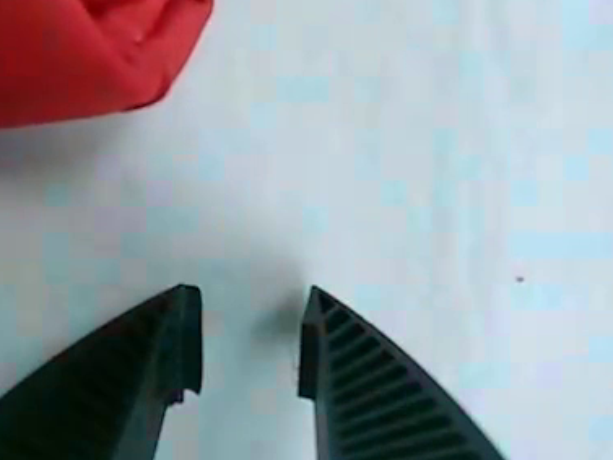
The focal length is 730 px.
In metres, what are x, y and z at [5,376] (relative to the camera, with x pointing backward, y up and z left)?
(-0.131, -0.027, 0.055)

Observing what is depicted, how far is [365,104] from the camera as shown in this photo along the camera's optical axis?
13.0 centimetres

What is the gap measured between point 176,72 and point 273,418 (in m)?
0.07

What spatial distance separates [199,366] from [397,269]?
4.0cm

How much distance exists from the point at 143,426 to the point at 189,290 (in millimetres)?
29

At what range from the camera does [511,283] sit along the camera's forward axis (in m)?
0.14

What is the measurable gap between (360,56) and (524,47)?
29 millimetres

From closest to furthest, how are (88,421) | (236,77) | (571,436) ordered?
(88,421) < (236,77) < (571,436)

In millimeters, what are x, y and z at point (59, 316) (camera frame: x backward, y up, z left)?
(-130, -16, 45)

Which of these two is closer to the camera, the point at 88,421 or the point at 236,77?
the point at 88,421

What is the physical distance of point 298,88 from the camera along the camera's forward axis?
12.8cm

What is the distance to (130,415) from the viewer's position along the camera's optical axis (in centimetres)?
9.7

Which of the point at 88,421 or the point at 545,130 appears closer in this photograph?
the point at 88,421

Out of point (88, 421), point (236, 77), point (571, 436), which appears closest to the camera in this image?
point (88, 421)

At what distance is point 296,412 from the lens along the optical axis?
0.14m

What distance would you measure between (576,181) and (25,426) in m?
0.10

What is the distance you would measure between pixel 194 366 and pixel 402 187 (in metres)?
0.05

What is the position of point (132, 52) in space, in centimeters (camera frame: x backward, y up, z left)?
(-11.0, 2.7, 2.7)

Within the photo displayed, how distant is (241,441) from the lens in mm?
140

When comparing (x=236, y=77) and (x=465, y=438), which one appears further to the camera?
(x=236, y=77)

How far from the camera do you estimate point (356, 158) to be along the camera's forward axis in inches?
5.20

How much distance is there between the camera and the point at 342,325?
121 millimetres

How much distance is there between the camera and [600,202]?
0.458ft
